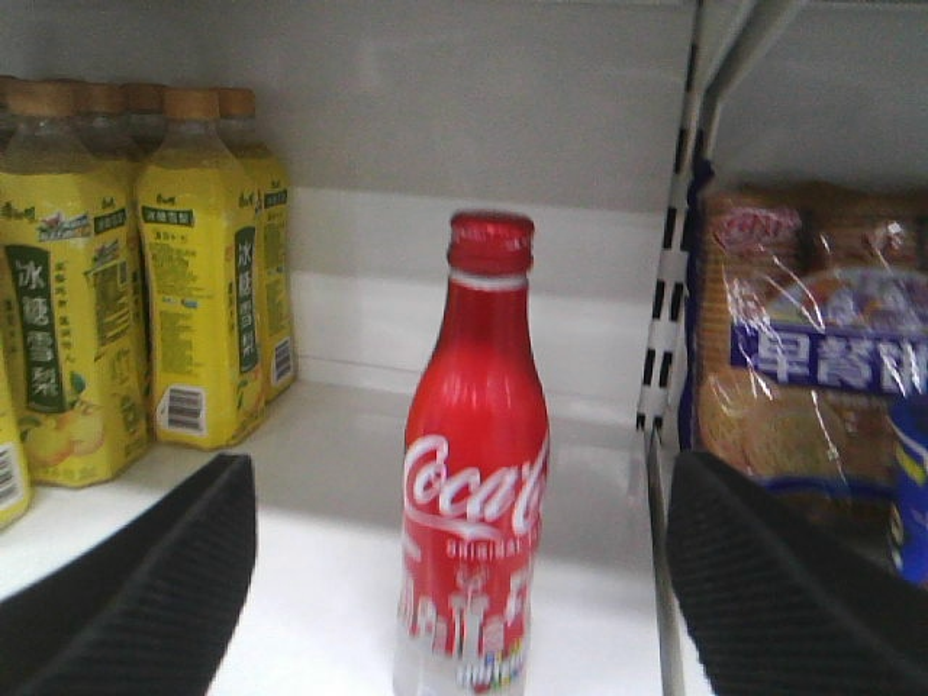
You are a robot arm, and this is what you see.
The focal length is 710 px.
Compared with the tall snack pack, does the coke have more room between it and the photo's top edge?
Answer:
Yes.
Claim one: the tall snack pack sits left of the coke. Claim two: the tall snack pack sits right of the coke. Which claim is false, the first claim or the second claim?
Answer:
The second claim.
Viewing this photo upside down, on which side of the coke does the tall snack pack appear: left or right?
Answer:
Right.
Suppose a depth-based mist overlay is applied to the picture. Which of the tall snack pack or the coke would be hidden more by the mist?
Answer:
The tall snack pack.
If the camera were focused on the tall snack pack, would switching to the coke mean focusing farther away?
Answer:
No.
